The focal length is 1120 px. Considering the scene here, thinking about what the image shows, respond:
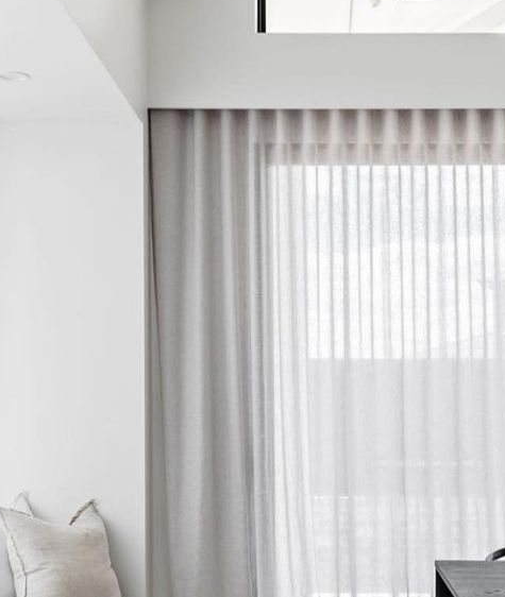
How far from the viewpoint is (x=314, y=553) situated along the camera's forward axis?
4.30 meters

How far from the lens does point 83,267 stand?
4246 millimetres

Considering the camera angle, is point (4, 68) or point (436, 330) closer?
point (4, 68)

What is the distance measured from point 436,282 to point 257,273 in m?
0.70

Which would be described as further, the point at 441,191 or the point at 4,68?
the point at 441,191

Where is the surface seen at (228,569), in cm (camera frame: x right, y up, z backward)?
(-9, -105, -428)

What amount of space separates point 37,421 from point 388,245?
1.50m

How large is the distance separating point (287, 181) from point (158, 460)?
121cm

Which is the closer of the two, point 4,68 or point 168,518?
point 4,68

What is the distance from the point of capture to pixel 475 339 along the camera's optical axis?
4.33m

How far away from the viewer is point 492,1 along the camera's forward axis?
171 inches

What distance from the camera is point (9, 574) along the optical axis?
381cm

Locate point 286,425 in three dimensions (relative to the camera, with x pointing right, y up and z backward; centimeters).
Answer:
(13, -50, -434)

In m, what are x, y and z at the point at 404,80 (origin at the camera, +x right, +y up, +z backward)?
(0.59, 0.84, -4.32)

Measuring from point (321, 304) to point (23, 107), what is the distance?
1.32 metres

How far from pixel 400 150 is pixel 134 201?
3.47 ft

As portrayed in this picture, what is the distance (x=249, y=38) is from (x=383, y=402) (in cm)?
150

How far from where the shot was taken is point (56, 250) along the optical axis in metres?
4.26

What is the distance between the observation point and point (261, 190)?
4412mm

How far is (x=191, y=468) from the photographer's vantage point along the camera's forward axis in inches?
170

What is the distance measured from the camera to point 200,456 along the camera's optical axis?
14.1 ft
